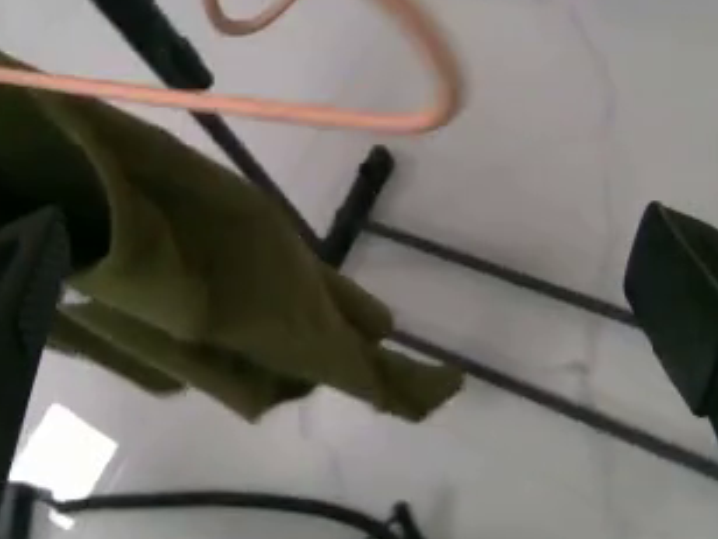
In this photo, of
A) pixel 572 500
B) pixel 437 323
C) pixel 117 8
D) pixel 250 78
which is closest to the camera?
pixel 117 8

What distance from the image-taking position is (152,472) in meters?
1.14

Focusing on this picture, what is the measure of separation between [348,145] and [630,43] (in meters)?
0.47

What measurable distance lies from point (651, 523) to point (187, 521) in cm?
61.8

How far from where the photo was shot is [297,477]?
1070 millimetres

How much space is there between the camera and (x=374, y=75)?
1315mm

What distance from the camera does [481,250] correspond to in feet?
3.70

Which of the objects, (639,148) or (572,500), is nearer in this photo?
(572,500)

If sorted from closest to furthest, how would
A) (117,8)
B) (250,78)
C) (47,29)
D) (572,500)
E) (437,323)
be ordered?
1. (117,8)
2. (572,500)
3. (437,323)
4. (250,78)
5. (47,29)

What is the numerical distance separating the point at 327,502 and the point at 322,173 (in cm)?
52.8

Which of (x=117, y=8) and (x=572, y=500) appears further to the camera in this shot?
(x=572, y=500)

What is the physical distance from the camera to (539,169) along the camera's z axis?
1152 mm

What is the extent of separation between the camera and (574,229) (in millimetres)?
1096

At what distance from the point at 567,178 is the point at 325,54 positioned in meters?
0.51

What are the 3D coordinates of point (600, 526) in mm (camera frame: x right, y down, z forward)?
(286, 306, 936)

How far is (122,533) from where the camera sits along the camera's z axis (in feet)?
3.65

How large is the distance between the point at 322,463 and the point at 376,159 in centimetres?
47.1

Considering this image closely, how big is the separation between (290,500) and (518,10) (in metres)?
0.86

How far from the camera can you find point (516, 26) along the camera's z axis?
1262 mm

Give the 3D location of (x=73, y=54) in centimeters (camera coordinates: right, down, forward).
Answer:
(-62.6, -47.0, 159.3)

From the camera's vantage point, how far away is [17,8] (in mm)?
1727

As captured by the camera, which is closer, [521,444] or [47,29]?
[521,444]

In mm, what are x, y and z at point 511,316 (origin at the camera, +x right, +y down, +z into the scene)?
(210, 64, 1076)
